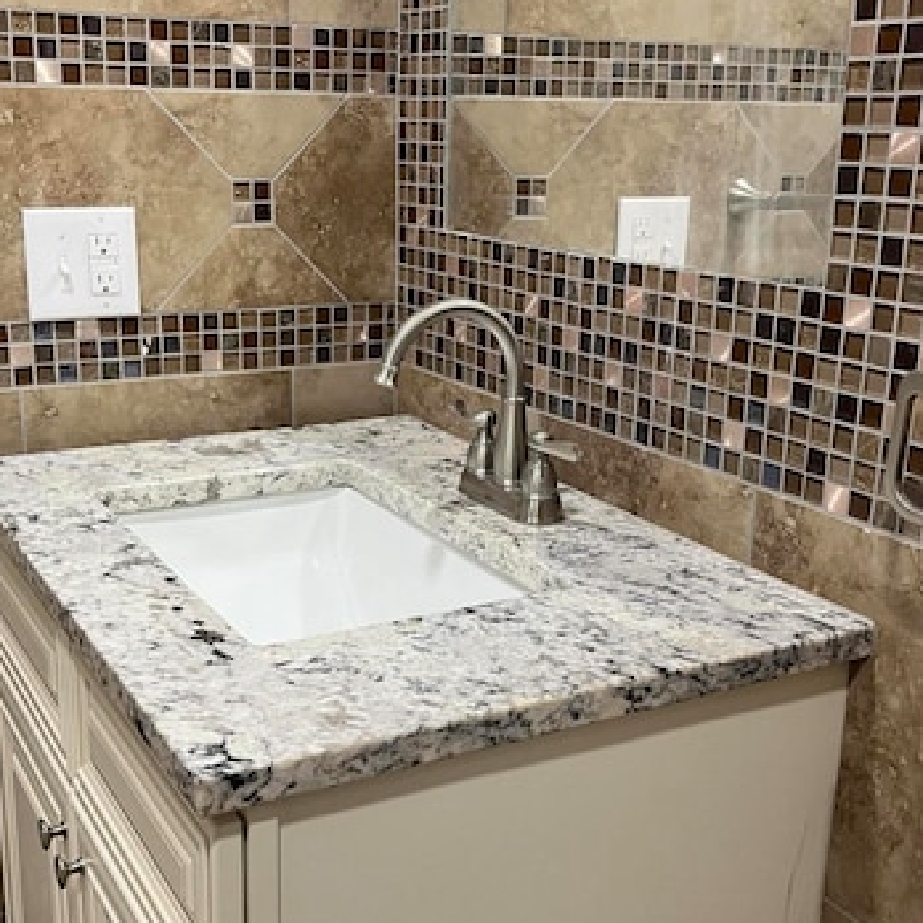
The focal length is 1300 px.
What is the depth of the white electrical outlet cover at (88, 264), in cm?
147.2
